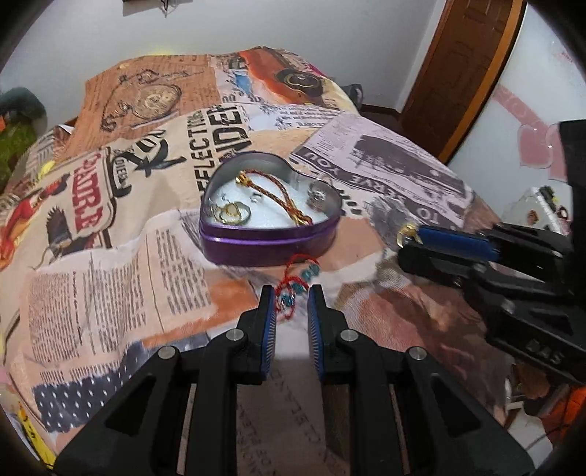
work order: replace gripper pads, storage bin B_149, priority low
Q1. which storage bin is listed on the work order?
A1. bin B_149

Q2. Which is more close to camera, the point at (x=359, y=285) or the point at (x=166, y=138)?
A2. point at (x=359, y=285)

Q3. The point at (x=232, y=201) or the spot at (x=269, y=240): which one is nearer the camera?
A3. spot at (x=269, y=240)

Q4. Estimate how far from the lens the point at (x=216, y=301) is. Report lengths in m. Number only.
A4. 0.124

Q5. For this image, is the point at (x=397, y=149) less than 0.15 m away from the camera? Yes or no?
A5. No.

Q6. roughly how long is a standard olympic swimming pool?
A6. 50 metres

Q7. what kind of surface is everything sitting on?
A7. It's a bed-like surface covered with a printed fabric full of lettering and pictures.

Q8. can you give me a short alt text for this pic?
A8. A black gripper reaches toward a small bracelet lying in front of a round container of jewellery on a patterned cover.

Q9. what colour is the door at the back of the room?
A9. dark brown

